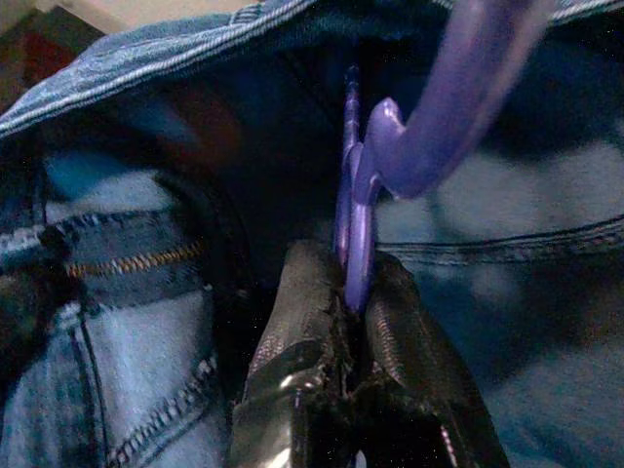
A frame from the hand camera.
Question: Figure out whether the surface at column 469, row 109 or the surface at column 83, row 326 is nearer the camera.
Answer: the surface at column 469, row 109

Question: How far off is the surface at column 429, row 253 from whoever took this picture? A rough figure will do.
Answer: 167 mm

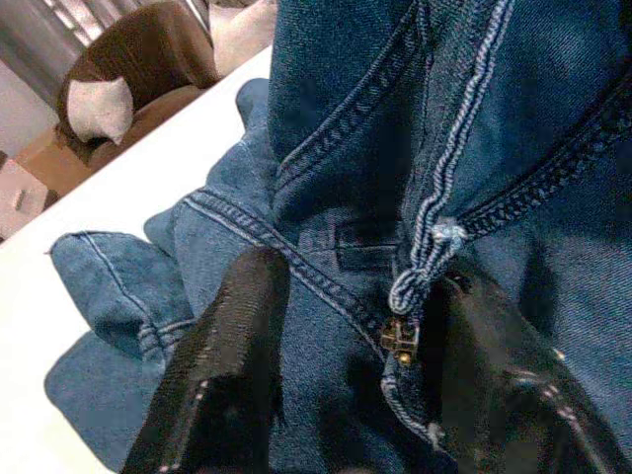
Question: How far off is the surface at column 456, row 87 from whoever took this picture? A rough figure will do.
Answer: 76 mm

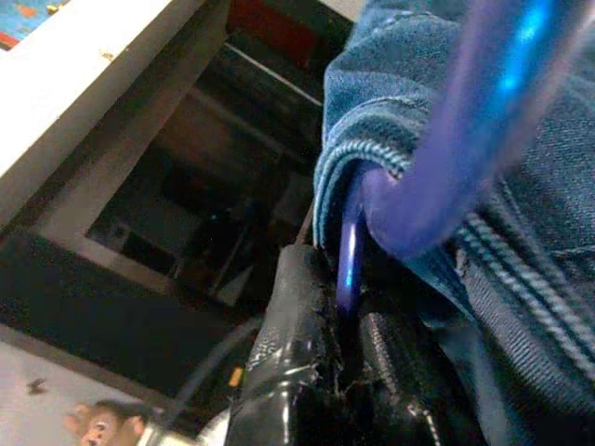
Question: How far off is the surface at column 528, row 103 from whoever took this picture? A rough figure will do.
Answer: 62 mm

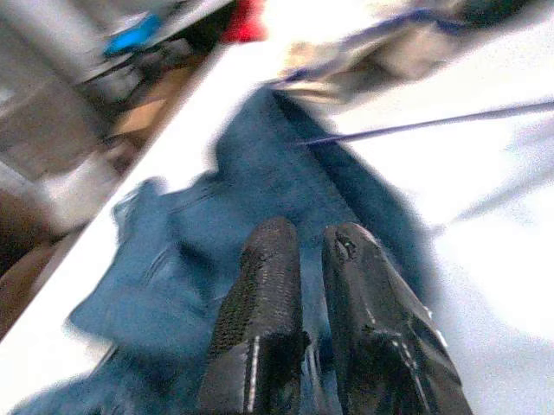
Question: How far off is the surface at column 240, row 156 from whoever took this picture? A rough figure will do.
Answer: 234 mm

